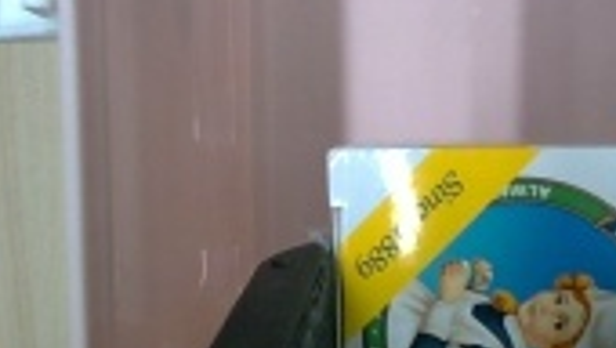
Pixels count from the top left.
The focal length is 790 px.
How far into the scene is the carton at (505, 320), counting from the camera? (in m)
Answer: 0.092 metres
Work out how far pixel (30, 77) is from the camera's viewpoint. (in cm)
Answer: 27.1 centimetres
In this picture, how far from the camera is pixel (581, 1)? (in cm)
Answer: 24.1 centimetres
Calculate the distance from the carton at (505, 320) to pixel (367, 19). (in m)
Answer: 0.170 metres
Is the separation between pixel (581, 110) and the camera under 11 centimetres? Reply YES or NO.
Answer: NO
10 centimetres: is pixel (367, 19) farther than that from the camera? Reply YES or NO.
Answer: YES
